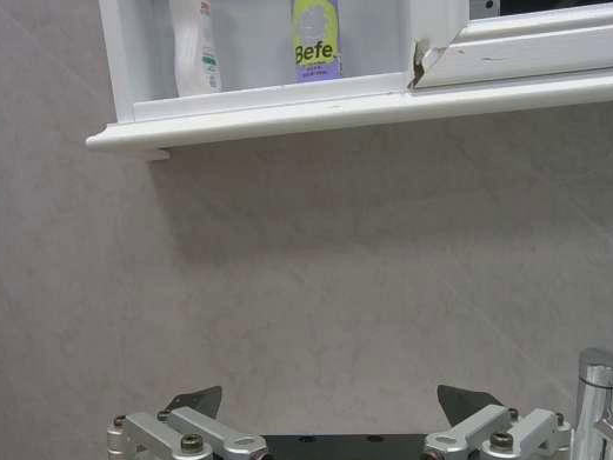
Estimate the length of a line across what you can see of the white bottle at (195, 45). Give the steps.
Actual size ≈ 3.5 cm
Edges: (176, 48), (213, 44)
Size in pixels = √((213 - 176)² + (48 - 44)²) = 37 px
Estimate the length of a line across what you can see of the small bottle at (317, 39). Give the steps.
Actual size ≈ 4.1 cm
Edges: (293, 41), (337, 38)
Size in pixels = √((337 - 293)² + (41 - 38)²) = 44 px
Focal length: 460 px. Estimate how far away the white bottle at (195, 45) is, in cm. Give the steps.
Distance from the camera = focal length × actual size / size in pixels = 460 × 3.5 / 37 = 43.5 cm
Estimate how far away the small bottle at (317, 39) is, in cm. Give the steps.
Distance from the camera = focal length × actual size / size in pixels = 460 × 4.1 / 44 = 42.9 cm
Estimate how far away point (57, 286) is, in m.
0.562
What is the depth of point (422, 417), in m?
0.563
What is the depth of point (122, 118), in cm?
42.0
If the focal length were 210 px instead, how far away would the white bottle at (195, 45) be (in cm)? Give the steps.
Distance from the camera = focal length × actual size / size in pixels = 210 × 3.5 / 37 = 19.9 cm
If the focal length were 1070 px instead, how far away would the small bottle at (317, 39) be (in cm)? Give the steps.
Distance from the camera = focal length × actual size / size in pixels = 1070 × 4.1 / 44 = 99.7 cm
